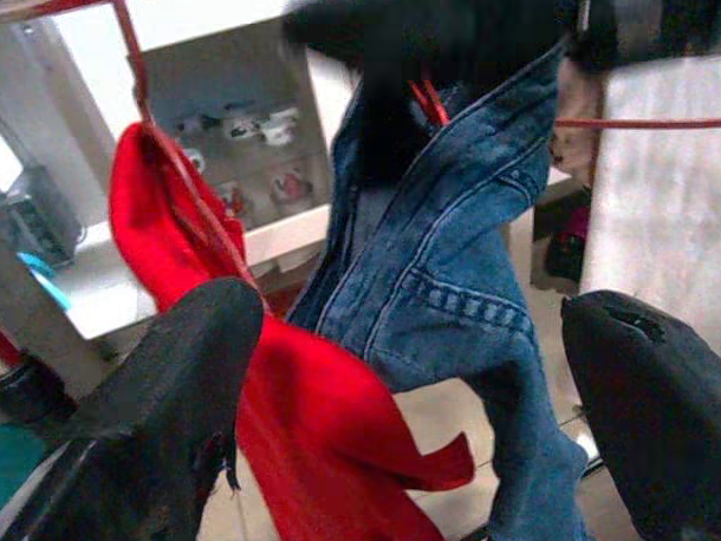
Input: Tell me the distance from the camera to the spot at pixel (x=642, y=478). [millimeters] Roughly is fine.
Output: 72 mm
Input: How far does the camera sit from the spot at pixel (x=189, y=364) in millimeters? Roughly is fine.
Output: 67 mm
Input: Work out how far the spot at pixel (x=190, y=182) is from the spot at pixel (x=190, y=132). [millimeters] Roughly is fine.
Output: 723 mm
